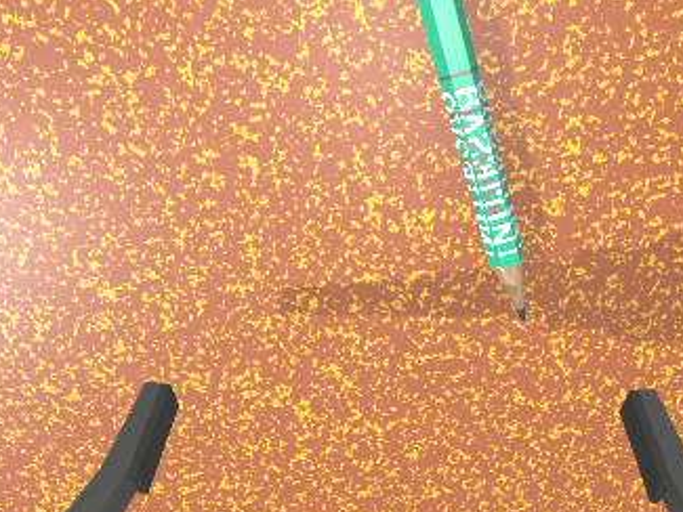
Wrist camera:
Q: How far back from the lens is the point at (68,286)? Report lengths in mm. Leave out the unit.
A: 160
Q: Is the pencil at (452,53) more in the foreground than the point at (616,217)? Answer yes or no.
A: Yes
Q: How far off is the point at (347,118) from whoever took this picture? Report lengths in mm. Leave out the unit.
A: 138
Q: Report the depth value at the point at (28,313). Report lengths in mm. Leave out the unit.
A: 165
